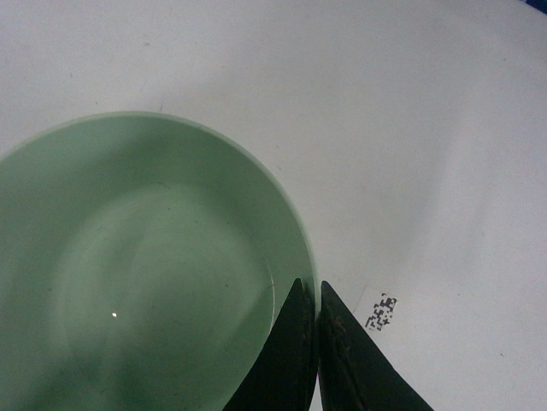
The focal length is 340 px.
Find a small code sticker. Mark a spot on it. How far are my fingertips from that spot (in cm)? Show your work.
Where the fingertips would meet: at (311, 289), depth ~ 10.1 cm
Small code sticker: at (382, 312), depth ~ 16.5 cm
Ahead = object depth - fingertip depth = 16.5 - 10.1 = 6.4 cm
Right of the fingertips ~ 4.0 cm
Down from the fingertips ~ 2.6 cm
Total distance = sqrt(ahead**2 + right**2 + down**2) = sqrt(6.4**2 + 4.0**2 + 2.6**2) = 8.0 cm
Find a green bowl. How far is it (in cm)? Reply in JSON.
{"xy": [146, 274], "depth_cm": 13.5}
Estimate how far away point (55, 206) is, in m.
0.122
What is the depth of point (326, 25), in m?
0.195
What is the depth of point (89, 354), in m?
0.131
